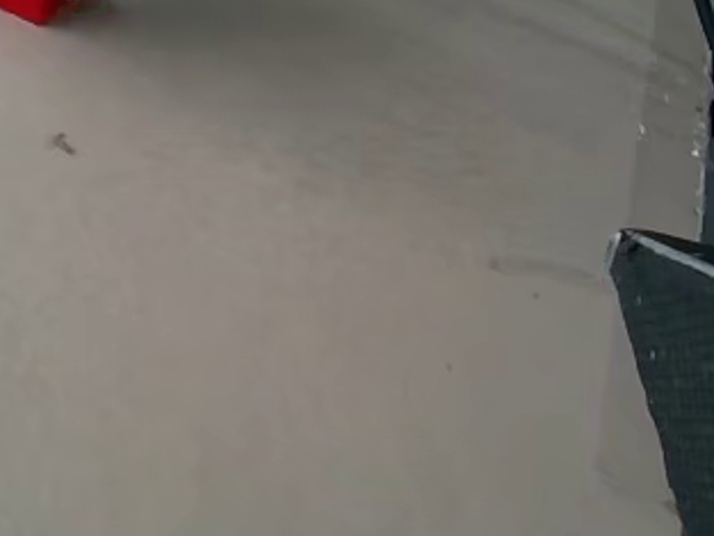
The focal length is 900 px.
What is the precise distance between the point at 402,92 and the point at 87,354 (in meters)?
0.139

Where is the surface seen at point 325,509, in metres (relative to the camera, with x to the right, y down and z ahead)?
(-0.007, 0.050, 0.189)

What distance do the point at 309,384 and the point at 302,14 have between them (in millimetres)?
145

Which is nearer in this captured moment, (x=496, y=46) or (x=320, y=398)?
(x=320, y=398)

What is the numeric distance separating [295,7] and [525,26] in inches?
3.40

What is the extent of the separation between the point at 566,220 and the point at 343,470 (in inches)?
4.42

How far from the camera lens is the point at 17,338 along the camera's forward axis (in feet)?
0.638

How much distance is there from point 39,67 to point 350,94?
0.094 m

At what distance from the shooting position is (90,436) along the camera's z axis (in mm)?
184

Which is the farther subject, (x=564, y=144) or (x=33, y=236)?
(x=564, y=144)

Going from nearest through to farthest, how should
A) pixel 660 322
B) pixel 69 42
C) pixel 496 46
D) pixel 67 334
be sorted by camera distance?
pixel 660 322, pixel 67 334, pixel 69 42, pixel 496 46

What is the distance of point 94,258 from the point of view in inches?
8.41

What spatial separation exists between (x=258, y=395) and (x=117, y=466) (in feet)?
0.119

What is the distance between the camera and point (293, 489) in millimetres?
190

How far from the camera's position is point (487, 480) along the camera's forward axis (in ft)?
0.674

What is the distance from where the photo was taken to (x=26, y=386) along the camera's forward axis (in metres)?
0.187

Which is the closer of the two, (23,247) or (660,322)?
(660,322)

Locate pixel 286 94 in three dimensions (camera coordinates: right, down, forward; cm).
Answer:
(-2.2, -5.3, 27.2)

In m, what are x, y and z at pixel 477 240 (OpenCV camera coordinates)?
(0.032, -0.008, 0.254)

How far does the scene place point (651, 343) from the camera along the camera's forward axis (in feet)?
0.329

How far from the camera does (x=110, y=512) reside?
0.175 m

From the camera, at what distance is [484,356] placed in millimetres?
228

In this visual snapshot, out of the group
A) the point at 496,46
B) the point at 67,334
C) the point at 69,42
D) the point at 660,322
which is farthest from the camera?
the point at 496,46
